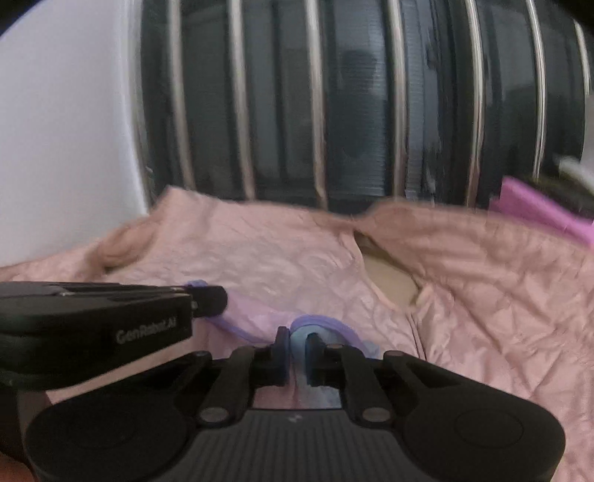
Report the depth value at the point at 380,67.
about 334 mm
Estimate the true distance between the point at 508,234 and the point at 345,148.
about 298 mm
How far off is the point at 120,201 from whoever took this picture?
about 597 mm
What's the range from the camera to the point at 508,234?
about 196 mm
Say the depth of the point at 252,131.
about 432 mm
